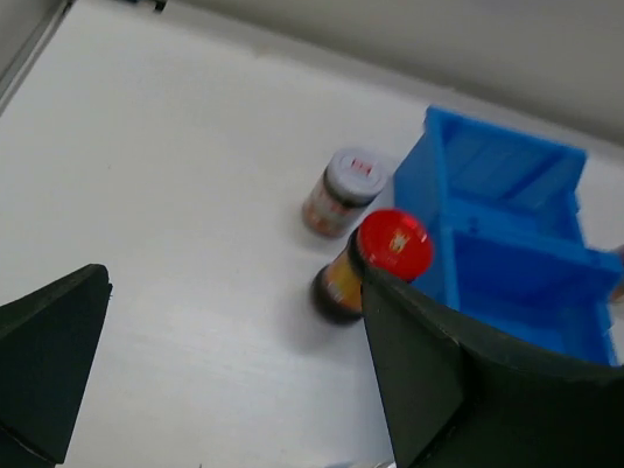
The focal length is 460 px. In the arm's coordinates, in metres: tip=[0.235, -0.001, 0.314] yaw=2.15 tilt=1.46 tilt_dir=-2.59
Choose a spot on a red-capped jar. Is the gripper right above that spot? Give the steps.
Red-capped jar: pixel (391, 241)
Going straight down, the gripper lands at: (157, 424)
Error right in the image ≈ 0.166 m
Error up in the image ≈ 0.128 m
Image right, in the arm's axes = (cos(yaw), sin(yaw)) = (cos(2.15), sin(2.15)) = (-0.547, 0.837)
Image up, in the arm's axes = (-sin(yaw), cos(yaw)) = (-0.837, -0.547)
Move = error right × image right + error up × image up = 0.166 × (-0.547, 0.837) + 0.128 × (-0.837, -0.547) = (-0.198, 0.069) m
Goal = tip + move = (0.235, -0.001) + (-0.198, 0.069) = (0.037, 0.068) m
Length of the move = √((-0.198)² + 0.069²) = 0.210 m
Lined up (within 0.02 m)? 0.210 ≥ 0.02, so no
